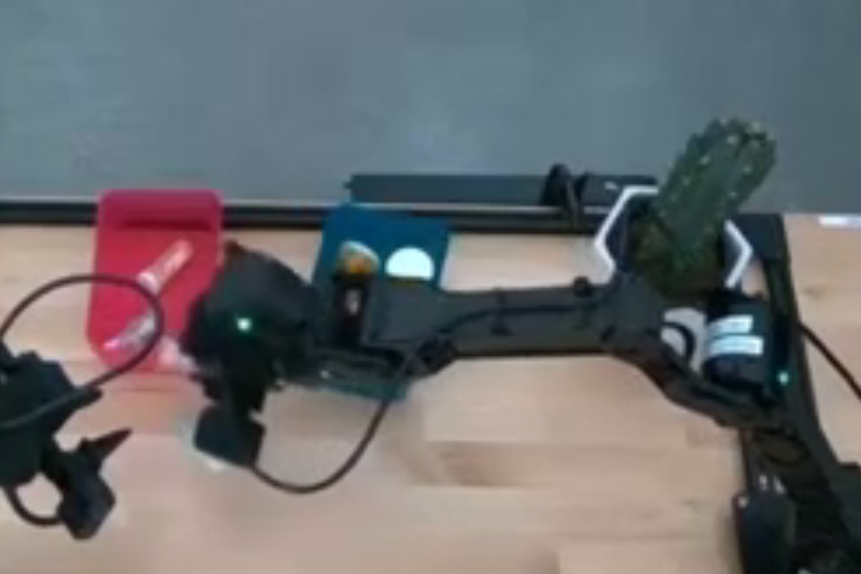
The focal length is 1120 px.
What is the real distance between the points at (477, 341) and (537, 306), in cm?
4.9
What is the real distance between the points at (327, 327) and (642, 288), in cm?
23.1
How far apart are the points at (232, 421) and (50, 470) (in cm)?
15.6
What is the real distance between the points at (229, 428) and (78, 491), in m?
0.14
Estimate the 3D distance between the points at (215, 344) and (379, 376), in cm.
15.6
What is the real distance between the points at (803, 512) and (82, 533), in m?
0.58
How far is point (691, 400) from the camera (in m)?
0.75
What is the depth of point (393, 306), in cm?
82.8
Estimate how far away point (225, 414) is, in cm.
93.9
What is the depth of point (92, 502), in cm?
86.9
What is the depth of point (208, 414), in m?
0.94
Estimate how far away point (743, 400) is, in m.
0.73
